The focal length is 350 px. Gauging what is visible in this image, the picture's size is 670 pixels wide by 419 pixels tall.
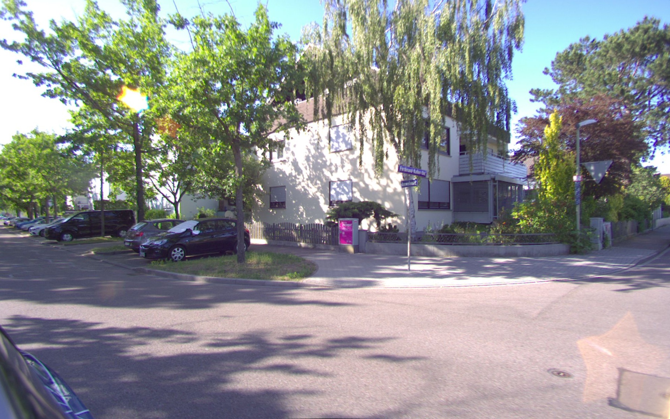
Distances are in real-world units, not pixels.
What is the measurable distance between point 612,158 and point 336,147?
11.7 m

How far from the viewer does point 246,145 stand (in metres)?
10.2

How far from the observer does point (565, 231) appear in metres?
12.0

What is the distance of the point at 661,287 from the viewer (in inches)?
281

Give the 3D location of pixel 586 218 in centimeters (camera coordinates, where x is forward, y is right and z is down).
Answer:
(1295, 953, 36)

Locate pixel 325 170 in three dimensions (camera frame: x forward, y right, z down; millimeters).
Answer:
(18207, -219, -1937)

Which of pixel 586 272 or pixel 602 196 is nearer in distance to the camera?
pixel 586 272

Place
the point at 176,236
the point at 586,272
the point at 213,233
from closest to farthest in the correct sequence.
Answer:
the point at 586,272
the point at 176,236
the point at 213,233

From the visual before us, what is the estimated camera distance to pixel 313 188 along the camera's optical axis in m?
18.8

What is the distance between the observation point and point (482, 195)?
56.9 ft

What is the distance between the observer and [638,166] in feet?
44.6

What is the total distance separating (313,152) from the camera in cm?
1887

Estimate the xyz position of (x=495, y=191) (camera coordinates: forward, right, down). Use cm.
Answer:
(1730, 824, -79)

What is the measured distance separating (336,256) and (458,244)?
414 cm

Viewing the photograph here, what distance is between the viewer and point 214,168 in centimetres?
1980

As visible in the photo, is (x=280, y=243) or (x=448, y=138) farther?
(x=448, y=138)

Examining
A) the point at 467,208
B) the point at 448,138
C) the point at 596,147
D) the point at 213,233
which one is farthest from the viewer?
the point at 448,138

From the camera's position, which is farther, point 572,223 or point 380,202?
point 380,202

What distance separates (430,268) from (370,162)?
7.60 metres

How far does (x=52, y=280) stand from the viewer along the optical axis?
8587 mm

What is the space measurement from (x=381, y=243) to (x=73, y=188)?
36.9 m

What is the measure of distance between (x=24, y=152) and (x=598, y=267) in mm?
39269

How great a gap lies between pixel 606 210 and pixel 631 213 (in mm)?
8705
